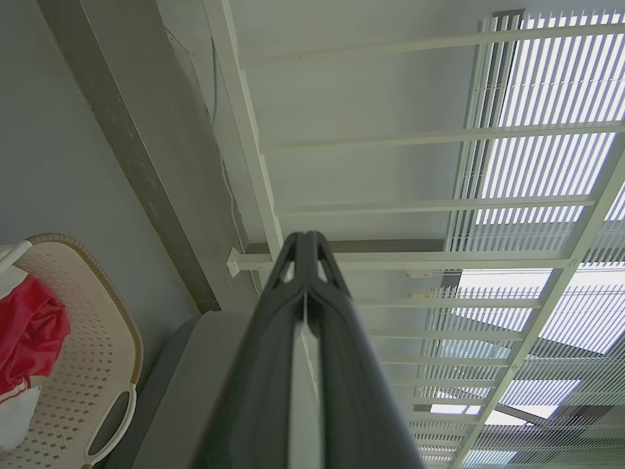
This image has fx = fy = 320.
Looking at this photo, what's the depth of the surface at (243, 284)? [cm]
around 113.3 centimetres

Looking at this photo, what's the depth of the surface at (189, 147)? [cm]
around 77.9 centimetres

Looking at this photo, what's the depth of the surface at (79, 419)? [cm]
around 42.3 centimetres

